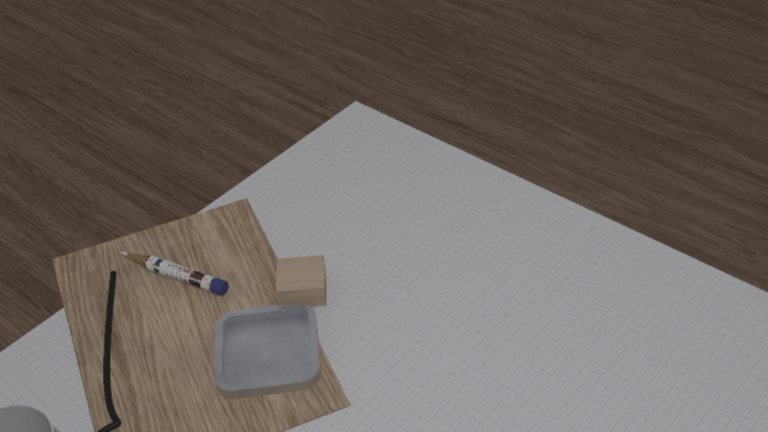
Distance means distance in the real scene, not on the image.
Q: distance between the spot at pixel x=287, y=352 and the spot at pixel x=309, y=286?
approx. 75 millimetres
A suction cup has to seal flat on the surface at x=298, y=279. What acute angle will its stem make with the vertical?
approx. 0 deg
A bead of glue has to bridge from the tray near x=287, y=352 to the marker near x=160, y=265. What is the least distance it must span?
approx. 34 millimetres
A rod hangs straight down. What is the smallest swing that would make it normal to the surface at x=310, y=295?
approx. 90 deg
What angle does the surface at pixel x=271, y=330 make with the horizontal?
approx. 0 deg
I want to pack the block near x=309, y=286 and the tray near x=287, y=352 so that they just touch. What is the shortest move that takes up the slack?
approx. 6 millimetres
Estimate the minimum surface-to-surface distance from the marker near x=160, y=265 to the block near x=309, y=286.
approx. 54 millimetres
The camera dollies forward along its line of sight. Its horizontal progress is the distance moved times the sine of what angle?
approx. 48 deg
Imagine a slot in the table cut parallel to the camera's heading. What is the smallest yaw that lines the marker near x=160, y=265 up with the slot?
approx. 60 deg
